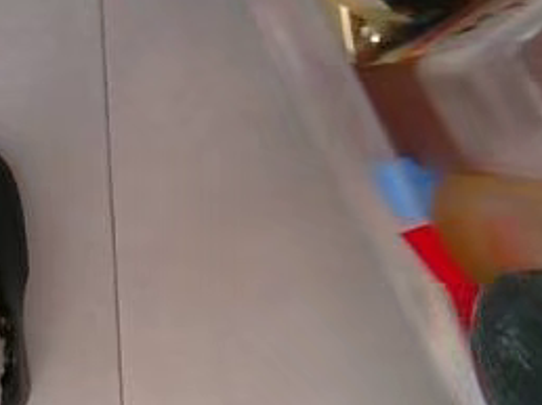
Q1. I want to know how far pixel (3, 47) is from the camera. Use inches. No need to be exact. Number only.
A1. 23

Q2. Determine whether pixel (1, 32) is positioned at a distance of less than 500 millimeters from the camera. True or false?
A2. False.

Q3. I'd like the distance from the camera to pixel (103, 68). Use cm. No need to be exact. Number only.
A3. 62

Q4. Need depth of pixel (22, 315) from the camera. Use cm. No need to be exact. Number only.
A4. 59

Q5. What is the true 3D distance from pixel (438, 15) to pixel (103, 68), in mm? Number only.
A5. 302

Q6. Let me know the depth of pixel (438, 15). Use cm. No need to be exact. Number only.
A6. 38

